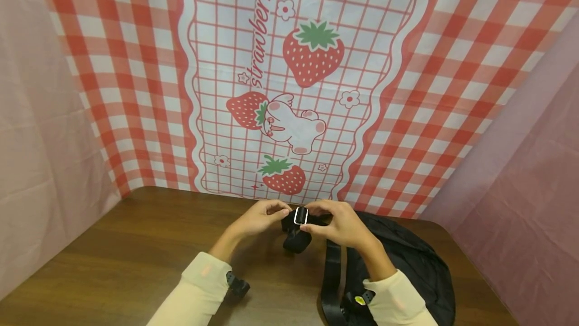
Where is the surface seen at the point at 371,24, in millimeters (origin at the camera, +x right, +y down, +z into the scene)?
(165, -290, 417)

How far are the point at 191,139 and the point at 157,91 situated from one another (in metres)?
0.150

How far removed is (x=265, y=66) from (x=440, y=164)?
21.37 inches

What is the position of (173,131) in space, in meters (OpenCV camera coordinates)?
(-0.304, -0.094, 0.601)

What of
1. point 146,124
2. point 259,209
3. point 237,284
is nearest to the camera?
point 237,284

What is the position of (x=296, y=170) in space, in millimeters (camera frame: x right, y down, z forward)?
(34, 28, 638)

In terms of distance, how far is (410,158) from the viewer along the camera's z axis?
602 millimetres

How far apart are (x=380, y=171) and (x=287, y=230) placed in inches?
12.71

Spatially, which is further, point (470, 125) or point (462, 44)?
point (470, 125)

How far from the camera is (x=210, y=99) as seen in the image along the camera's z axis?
53.1 cm

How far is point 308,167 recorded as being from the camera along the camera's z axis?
62.6 cm

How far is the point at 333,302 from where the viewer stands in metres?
0.433

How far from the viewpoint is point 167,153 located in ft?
2.127

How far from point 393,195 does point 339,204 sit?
331 mm

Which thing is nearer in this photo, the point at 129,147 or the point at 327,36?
the point at 327,36

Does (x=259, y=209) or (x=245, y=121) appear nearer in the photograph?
(x=259, y=209)

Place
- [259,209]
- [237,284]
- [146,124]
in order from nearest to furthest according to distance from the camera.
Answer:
[237,284]
[259,209]
[146,124]

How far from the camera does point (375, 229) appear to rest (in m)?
0.603

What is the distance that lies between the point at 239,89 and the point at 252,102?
0.044 m

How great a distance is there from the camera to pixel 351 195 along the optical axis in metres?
0.688

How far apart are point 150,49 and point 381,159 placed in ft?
2.088

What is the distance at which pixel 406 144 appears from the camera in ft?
1.907

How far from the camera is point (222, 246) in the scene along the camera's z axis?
42.7 centimetres
